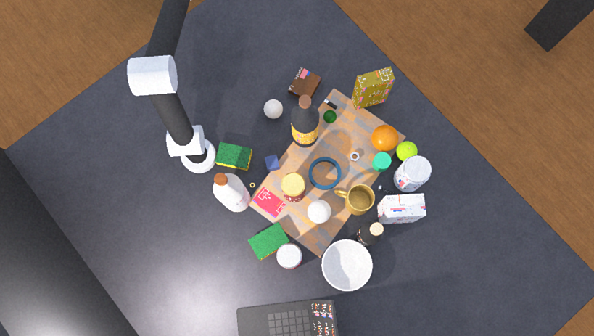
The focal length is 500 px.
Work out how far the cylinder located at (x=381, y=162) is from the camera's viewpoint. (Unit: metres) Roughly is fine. 1.4 m
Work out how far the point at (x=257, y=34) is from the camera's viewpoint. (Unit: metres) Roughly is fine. 1.6 m
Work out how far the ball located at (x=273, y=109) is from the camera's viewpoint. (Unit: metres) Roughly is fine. 1.5 m
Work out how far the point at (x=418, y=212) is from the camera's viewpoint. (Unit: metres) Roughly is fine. 1.3 m
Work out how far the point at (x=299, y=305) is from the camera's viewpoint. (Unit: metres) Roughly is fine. 1.4 m
